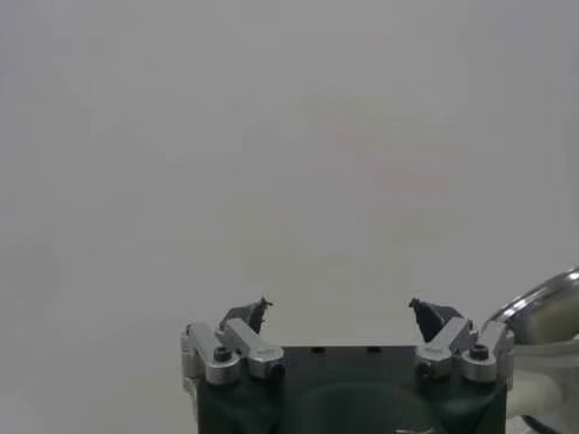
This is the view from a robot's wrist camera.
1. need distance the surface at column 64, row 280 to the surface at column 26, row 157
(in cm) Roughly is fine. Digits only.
20
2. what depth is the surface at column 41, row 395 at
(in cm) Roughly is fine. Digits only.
62
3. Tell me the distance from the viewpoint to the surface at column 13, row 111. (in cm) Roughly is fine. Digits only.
65
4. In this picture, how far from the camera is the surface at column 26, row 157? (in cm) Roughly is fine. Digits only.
65
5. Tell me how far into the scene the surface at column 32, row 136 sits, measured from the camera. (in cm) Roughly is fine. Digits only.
65
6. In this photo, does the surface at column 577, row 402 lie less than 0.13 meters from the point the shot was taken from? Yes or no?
No.
